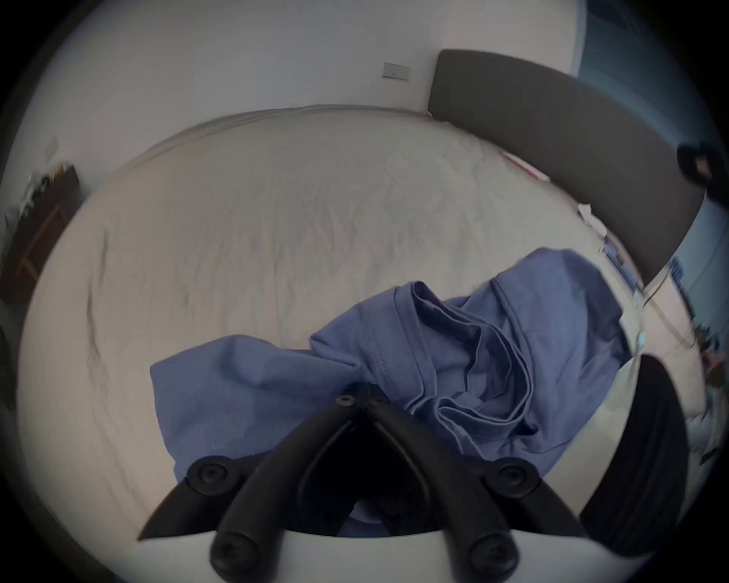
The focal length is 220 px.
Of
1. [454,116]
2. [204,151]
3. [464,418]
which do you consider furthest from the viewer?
[454,116]

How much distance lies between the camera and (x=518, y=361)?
12.1 centimetres

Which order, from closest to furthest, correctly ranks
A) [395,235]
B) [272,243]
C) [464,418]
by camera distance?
1. [464,418]
2. [272,243]
3. [395,235]

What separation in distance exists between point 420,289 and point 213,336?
0.153 m

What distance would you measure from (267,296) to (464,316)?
147mm

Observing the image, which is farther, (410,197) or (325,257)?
(410,197)

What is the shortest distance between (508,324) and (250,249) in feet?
0.775

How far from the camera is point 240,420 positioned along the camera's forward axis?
10.5 centimetres

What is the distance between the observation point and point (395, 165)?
0.338 m

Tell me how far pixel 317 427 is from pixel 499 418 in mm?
114

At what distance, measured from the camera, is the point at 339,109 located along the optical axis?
2.505 ft

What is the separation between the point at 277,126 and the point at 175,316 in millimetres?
664

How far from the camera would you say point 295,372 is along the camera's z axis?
0.113m

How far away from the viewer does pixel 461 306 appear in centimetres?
16.4

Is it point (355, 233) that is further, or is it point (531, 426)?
point (355, 233)

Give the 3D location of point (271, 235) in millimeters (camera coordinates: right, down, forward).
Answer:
(-94, -57, 200)

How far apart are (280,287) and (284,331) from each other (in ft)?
0.130

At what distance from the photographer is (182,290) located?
15.2 cm

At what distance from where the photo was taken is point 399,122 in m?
0.647

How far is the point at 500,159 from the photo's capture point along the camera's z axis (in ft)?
1.797

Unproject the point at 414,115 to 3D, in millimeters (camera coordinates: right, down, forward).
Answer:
(262, -949, 881)

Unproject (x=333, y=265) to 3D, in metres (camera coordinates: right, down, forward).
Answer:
(-0.027, -0.024, 0.184)

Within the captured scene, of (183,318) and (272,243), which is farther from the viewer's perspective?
(272,243)
